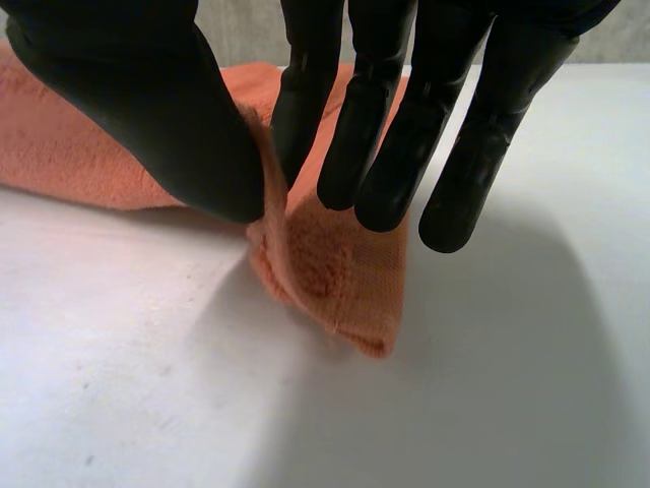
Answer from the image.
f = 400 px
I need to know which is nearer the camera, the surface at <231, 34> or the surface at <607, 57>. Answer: surface at <607, 57>
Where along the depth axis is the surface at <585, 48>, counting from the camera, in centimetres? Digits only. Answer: 53.7
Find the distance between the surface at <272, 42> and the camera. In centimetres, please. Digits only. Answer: 62.4
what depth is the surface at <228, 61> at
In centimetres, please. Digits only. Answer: 65.4
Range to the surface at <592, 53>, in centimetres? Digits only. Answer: 53.9
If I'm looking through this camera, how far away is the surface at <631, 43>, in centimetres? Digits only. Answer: 52.3
